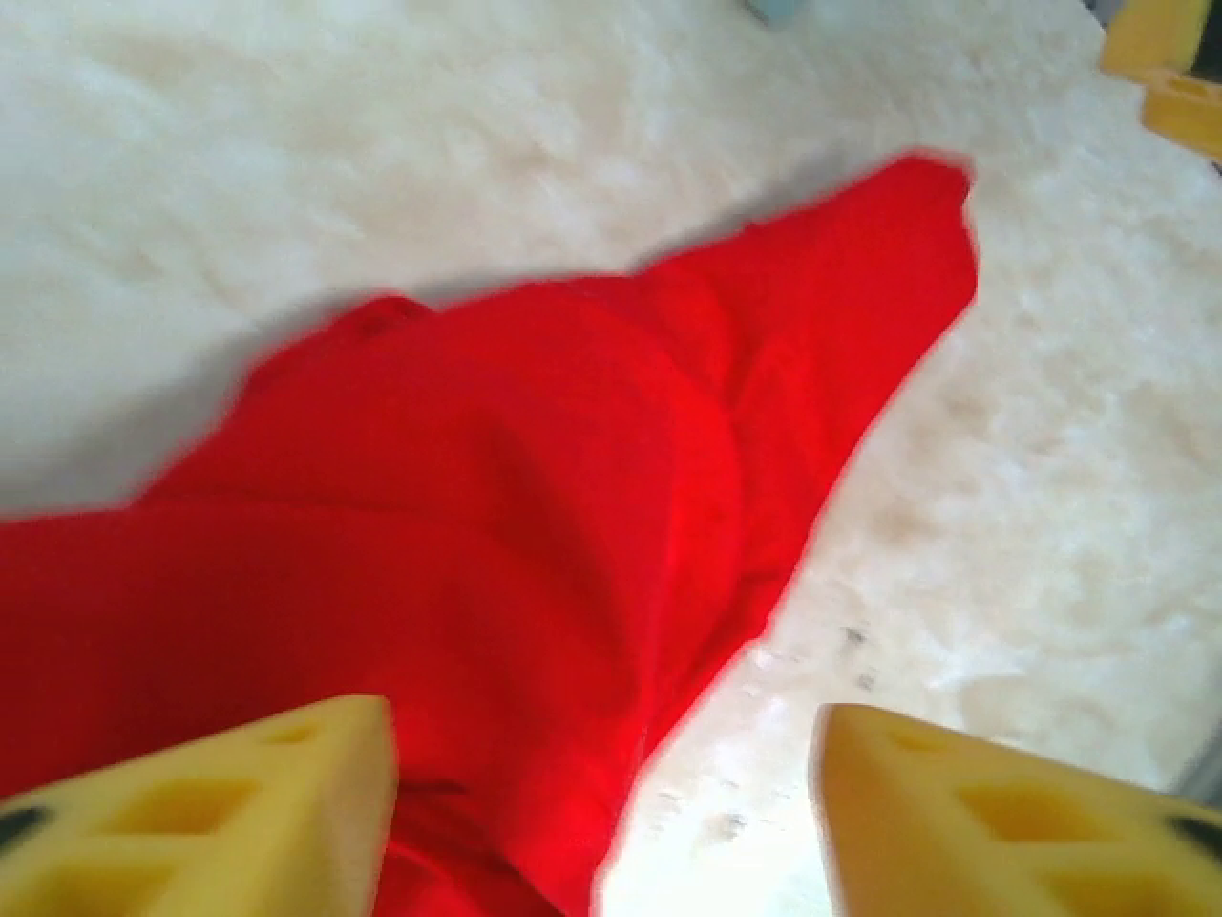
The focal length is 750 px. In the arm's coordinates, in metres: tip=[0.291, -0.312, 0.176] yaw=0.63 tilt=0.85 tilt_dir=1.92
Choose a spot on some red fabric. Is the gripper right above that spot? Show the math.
Red fabric: at (510, 514)
Where the gripper would land: (464, 737)
Error right in the picture ≈ 0.010 m
Error up in the picture ≈ 0.065 m
Picture right, in the arm's axes = (cos(yaw), sin(yaw)) = (cos(0.63), sin(0.63)) = (0.808, 0.589)
Picture up, in the arm's axes = (-sin(yaw), cos(yaw)) = (-0.589, 0.808)
Move = error right · picture right + error up · picture up = 0.010 · (0.808, 0.589) + 0.065 · (-0.589, 0.808) = (-0.030, 0.058) m
New position = tip + move = (0.291, -0.312) + (-0.030, 0.058) = (0.261, -0.254) m
Distance to move = √((-0.030)² + 0.058²) = 0.065 m
Lined up (within 0.02 m)? 0.065 ≥ 0.02, so no
